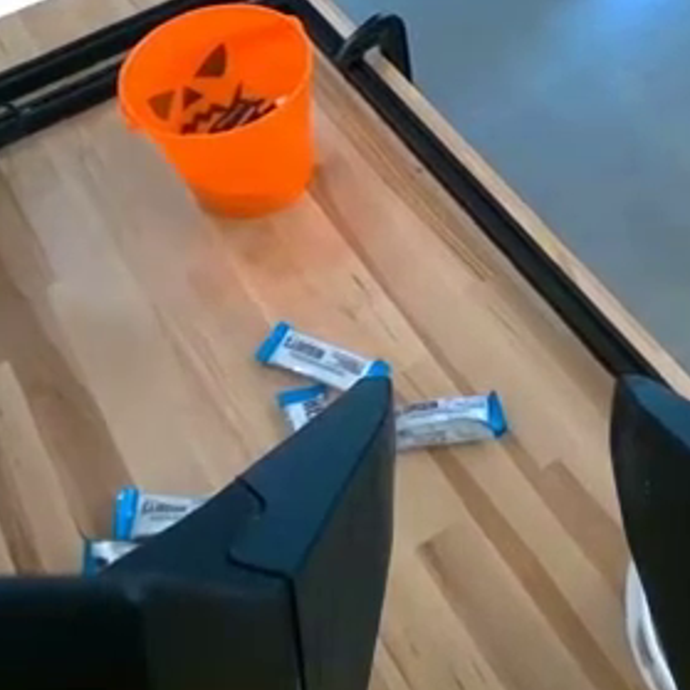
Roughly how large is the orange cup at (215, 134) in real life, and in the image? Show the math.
Real size ≈ 16.8 cm
Endpoints: (215, 6), (215, 211)
Size in pixels = 211 − 6 = 205 px
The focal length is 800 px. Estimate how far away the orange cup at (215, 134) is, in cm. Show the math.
Depth = focal length × real size / size in pixels = 800 × 16.8 / 205 = 65.6 cm
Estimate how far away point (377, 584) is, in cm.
9.2
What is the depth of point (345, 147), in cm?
71.2
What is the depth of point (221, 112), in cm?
70.1
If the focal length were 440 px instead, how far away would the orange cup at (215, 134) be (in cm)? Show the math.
Depth = focal length × real size / size in pixels = 440 × 16.8 / 205 = 36.1 cm
